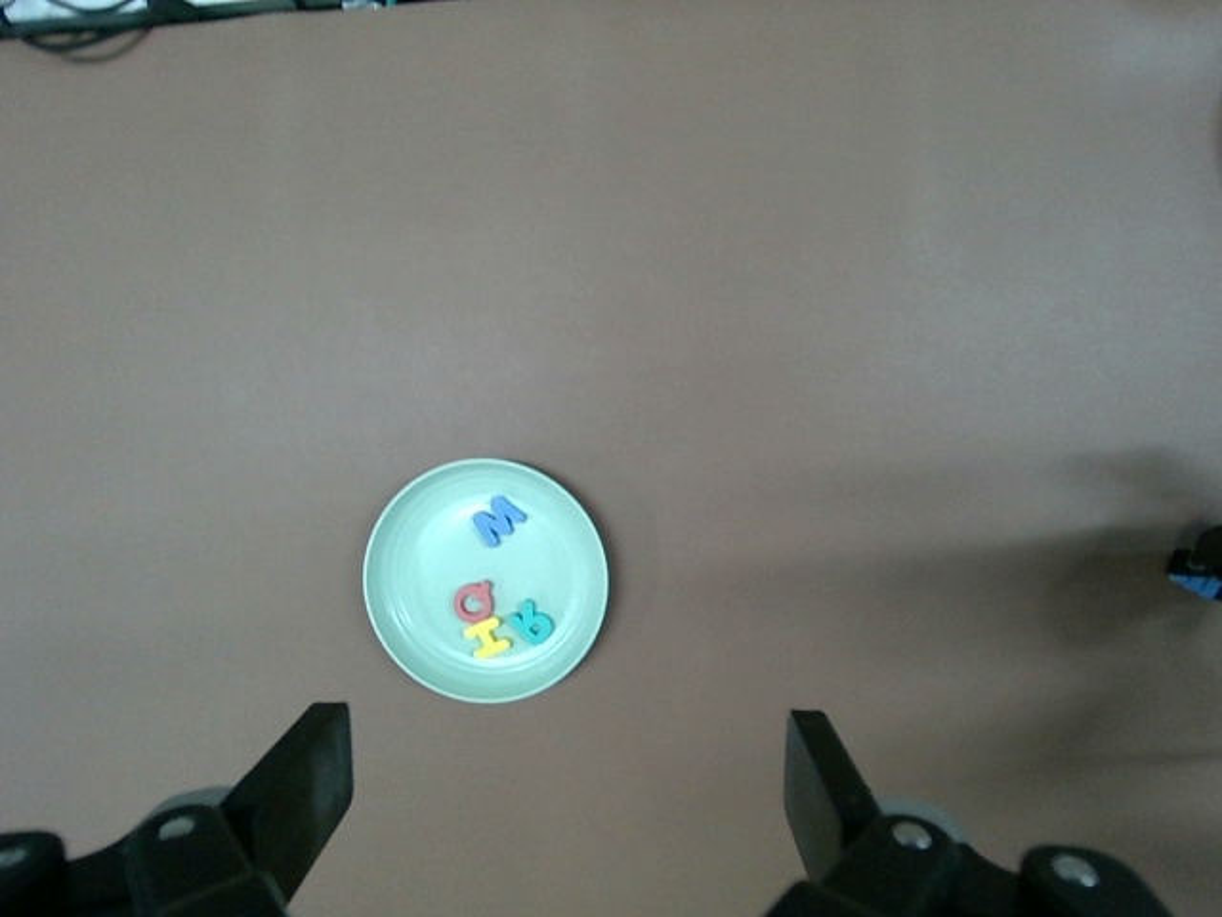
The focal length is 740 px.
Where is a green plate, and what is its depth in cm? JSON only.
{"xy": [485, 558], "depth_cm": 61.8}
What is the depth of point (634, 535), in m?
0.618
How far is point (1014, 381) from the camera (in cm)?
60.4
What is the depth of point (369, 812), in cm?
63.6
